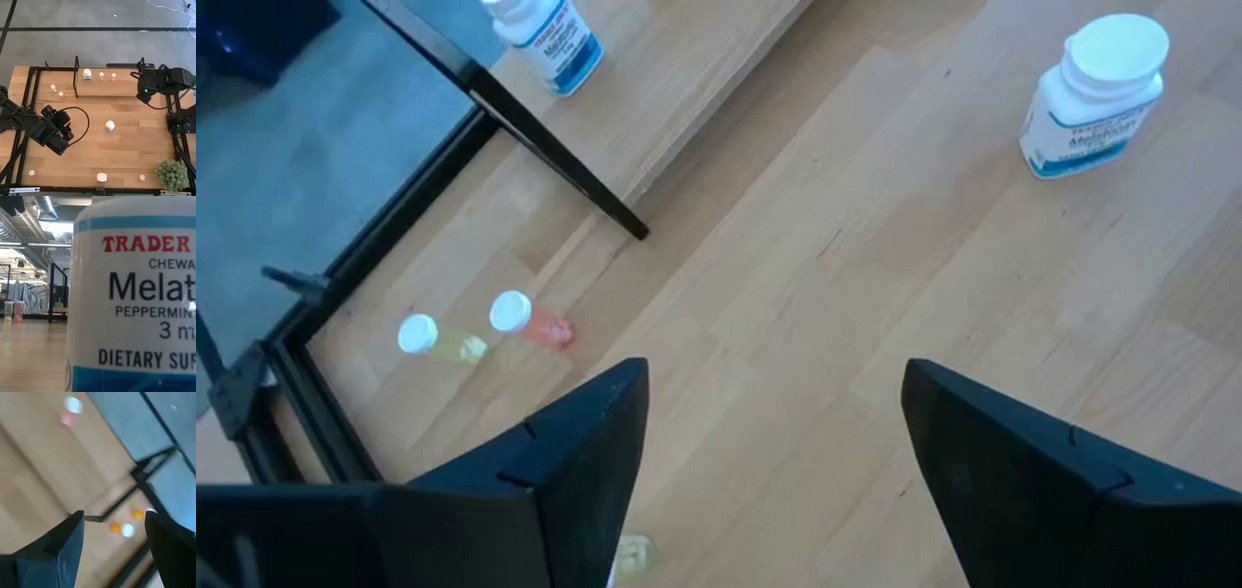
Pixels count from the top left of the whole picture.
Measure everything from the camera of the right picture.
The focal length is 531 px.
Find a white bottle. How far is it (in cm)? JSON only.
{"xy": [1099, 94], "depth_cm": 25.4}
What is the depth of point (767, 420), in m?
0.33
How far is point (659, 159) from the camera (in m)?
0.36
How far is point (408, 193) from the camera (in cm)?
46.5
